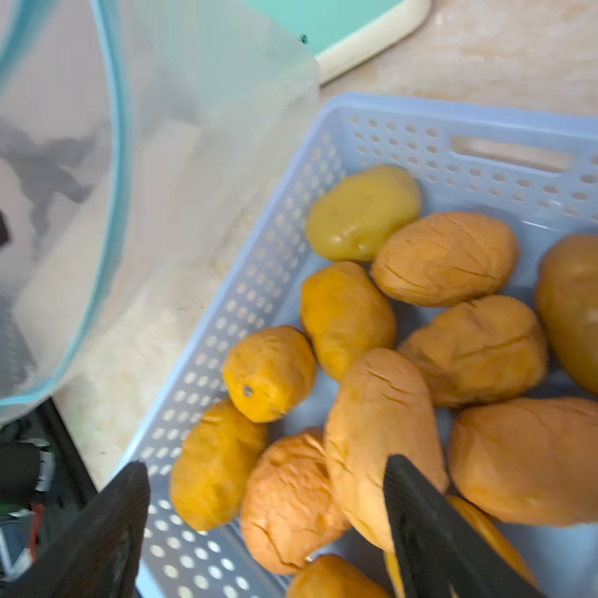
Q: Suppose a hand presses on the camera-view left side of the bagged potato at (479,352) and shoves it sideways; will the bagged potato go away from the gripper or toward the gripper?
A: Away from the gripper
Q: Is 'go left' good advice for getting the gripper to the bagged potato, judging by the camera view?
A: No
